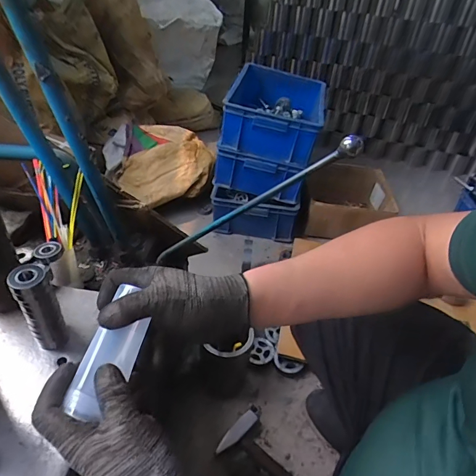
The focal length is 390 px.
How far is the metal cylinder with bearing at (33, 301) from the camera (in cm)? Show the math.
Edge pixels: (24, 264), (50, 350)
Real size ≈ 10.7 cm
Size in the image = sqrt((50 - 24)^2 + (350 - 264)^2) = 90 px
Depth = focal length * real size / size in the image = 390 * 10.7 / 90 = 46.4 cm
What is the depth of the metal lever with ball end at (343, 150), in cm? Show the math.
Edge pixels: (160, 264), (361, 138)
Real size ≈ 36.3 cm
Size in the image = sqrt((361 - 160)^2 + (264 - 138)^2) = 237 px
Depth = focal length * real size / size in the image = 390 * 36.3 / 237 = 59.7 cm
